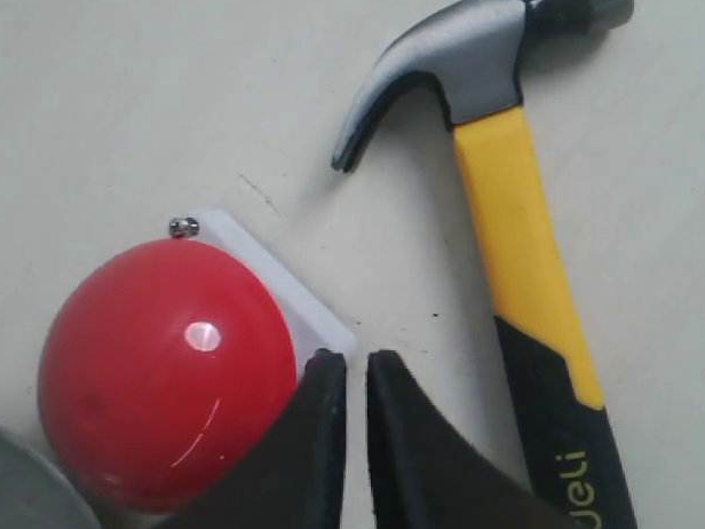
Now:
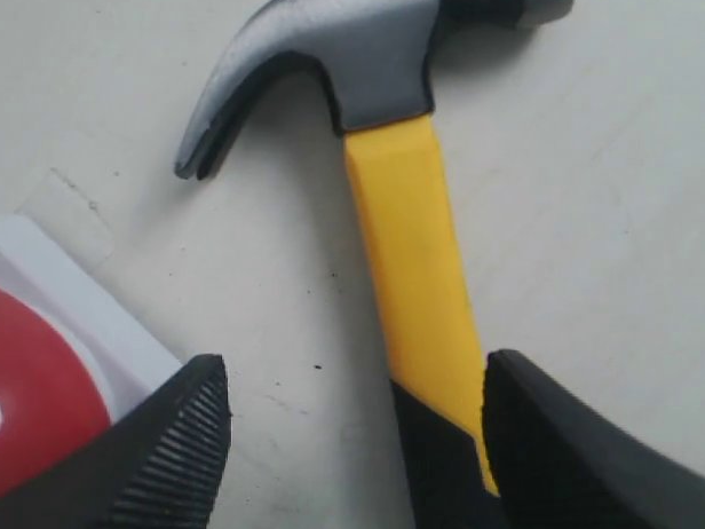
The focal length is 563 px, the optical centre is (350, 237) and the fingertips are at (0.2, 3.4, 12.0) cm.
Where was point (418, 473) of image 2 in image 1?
[519, 388]
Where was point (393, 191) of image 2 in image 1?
[492, 166]
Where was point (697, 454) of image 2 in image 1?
out of view
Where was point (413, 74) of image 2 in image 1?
[506, 77]
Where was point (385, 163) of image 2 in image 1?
[485, 146]
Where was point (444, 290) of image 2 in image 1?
[536, 241]
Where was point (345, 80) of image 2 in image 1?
[453, 87]
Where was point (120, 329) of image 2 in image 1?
[292, 287]
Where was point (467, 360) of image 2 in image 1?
[557, 297]
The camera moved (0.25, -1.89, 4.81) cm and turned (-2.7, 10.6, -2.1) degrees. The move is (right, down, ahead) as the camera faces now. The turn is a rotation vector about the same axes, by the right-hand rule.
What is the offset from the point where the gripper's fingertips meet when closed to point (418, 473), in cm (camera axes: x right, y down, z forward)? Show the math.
Same point in image 1: (519, 388)
Lens distortion: small
With the camera's turn undone = (519, 388) rotated by (2.7, -10.6, 2.1) degrees = (404, 359)
Disparity in y = 359 − 473 = -114 px
Pixels from centre = 359 − 237 = 122 px
Depth = (focal length × move down − pixels from centre × move ahead) ÷ disparity = (563 × (-1.89) − 122 × 4.81) ÷ (-114) = (-1064.07 − 586.82) ÷ (-114) = -1650.89 ÷ (-114) = 14.5 cm
Right of the camera = (x − centre x) × depth ÷ focal length = (418 − 350) × 14.5 ÷ 563 = 1.8 cm
Down from the camera = (y − centre y) × depth ÷ focal length = (473 − 237) × 14.5 ÷ 563 = 6.1 cm
Offset = (right, down, depth) − fingertips = (1.8, 6.1, 14.5) − (0.2, 3.4, 12.0) = (1.6, 2.7, 2.5) cm
Between the fingers? no
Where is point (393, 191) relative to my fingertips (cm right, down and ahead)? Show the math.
Same point in image 1: (492, 166)
Lens distortion: small
With the camera's turn undone = (492, 166) rotated by (2.7, -10.6, 2.1) degrees = (388, 145)
Disparity in y = 145 − 191 = -46 px
Pixels from centre = 145 − 237 = -92 px
Depth = (focal length × move down − pixels from centre × move ahead) ÷ disparity = (563 × (-1.89) − (-92) × 4.81) ÷ (-46) = (-1064.07 − (-442.52)) ÷ (-46) = -621.55 ÷ (-46) = 13.5 cm
Right of the camera = (x − centre x) × depth ÷ focal length = (393 − 350) × 13.5 ÷ 563 = 1.0 cm
Down from the camera = (y − centre y) × depth ÷ focal length = (191 − 237) × 13.5 ÷ 563 = -1.1 cm
Offset = (right, down, depth) − fingertips = (1.0, -1.1, 13.5) − (0.2, 3.4, 12.0) = (0.8, -4.5, 1.5) cm
Between the fingers? no
